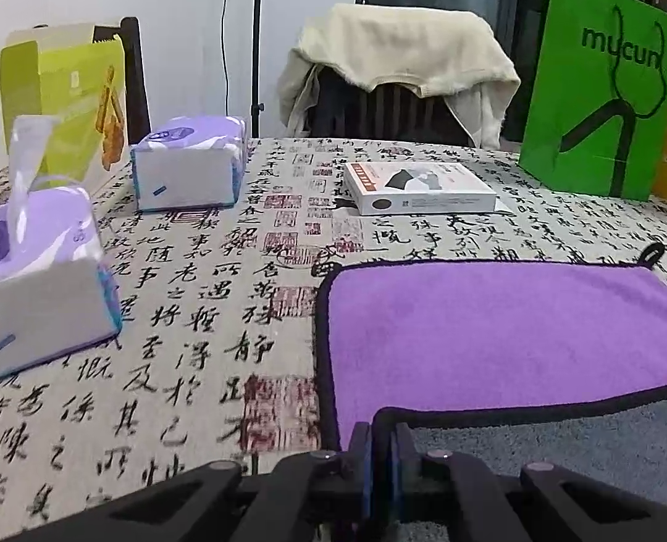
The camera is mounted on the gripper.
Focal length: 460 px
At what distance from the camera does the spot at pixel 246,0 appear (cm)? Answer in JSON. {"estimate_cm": 141.2}
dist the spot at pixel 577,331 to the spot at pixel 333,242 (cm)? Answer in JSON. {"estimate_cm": 19.0}
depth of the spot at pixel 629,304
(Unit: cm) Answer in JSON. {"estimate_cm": 28.1}
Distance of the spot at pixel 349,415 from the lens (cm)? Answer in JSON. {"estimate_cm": 19.7}
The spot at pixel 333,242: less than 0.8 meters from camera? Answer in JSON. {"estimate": true}
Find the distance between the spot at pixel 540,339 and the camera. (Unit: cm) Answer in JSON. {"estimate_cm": 24.6}
